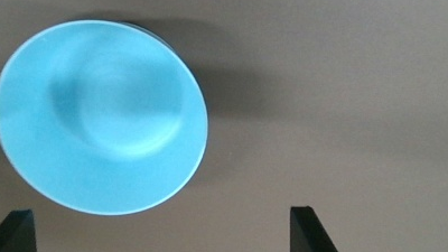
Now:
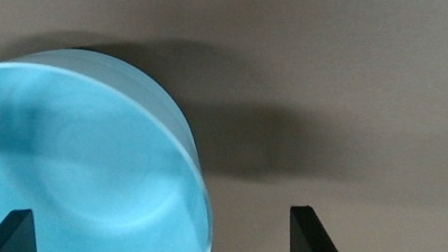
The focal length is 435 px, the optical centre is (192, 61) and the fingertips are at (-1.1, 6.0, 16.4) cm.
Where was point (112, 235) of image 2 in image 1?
[129, 159]
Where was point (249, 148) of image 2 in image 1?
[229, 97]
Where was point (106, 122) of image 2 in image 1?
[131, 74]
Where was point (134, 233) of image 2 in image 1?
[143, 158]
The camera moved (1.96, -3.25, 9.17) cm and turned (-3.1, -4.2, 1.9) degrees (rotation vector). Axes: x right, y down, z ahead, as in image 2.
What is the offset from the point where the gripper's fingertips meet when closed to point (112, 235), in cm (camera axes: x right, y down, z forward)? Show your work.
Match in image 1: (129, 159)
Lens distortion: small
Without the rotation = (129, 159) rotated by (3.1, 4.2, -1.9) degrees = (165, 135)
Disparity in y = 135 - 235 = -100 px
Pixels from centre = 135 - 61 = 74 px
Depth = (focal length · move down - pixels from centre · move ahead) / disparity = (435 · (-3.25) - 74 · 9.17) / (-100) = (-1413.75 - 678.58) / (-100) = -2092.33 / (-100) = 20.9 cm
Right of the camera ≈ -3.9 cm
Down from the camera ≈ 8.5 cm
From the fingertips = (right, down, depth) - fingertips = (-3.9, 8.5, 20.9) - (-1.1, 6.0, 16.4) = (-2.8, 2.5, 4.5) cm
Between the fingers? no
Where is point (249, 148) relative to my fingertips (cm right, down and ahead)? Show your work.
Match in image 1: (229, 97)
Lens distortion: small
Without the rotation = (229, 97) rotated by (3.1, 4.2, -1.9) degrees = (262, 72)
Disparity in y = 72 - 148 = -76 px
Pixels from centre = 72 - 61 = 11 px
Depth = (focal length · move down - pixels from centre · move ahead) / disparity = (435 · (-3.25) - 11 · 9.17) / (-76) = (-1413.75 - 100.87) / (-76) = -1514.62 / (-76) = 19.9 cm
Right of the camera = (x - centre x) · depth / focal length = (249 - 192) · 19.9 / 435 = 2.6 cm
Down from the camera = (y - centre y) · depth / focal length = (148 - 61) · 19.9 / 435 = 4.0 cm
From the fingertips = (right, down, depth) - fingertips = (2.6, 4.0, 19.9) - (-1.1, 6.0, 16.4) = (3.7, -2.0, 3.5) cm
Between the fingers? no
